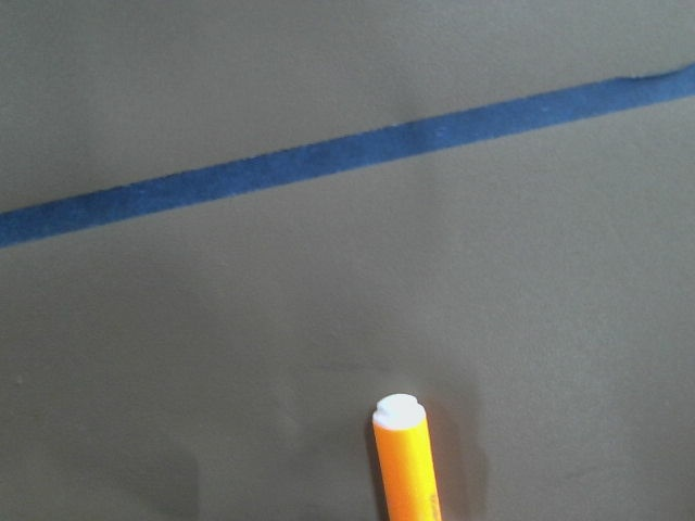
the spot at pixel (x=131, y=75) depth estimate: 5.9 inches.
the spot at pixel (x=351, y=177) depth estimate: 6.0 inches.
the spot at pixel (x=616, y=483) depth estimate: 6.4 inches.
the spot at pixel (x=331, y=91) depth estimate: 5.9 inches.
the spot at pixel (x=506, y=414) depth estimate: 6.3 inches.
